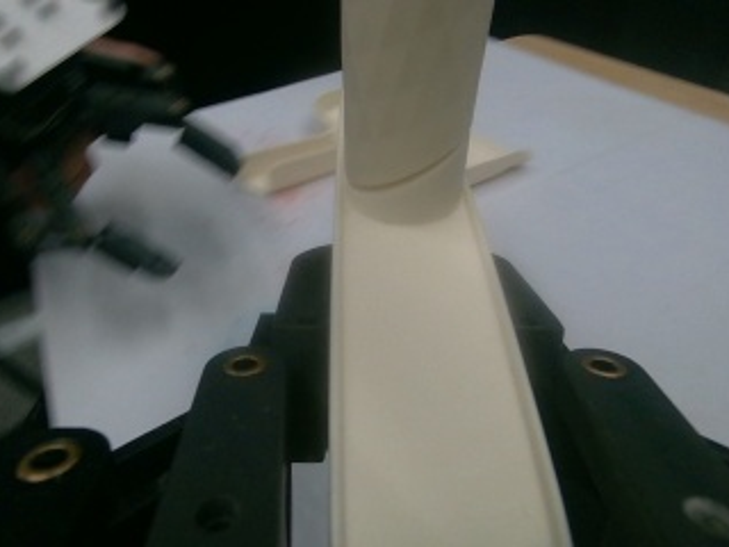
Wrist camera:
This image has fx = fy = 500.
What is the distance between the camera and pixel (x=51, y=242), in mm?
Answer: 228 mm
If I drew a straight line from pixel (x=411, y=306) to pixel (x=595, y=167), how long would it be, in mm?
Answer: 324 mm
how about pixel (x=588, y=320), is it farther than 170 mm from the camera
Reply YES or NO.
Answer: YES
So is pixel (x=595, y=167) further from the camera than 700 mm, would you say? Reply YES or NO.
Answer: NO
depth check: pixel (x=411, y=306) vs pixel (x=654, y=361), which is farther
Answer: pixel (x=654, y=361)
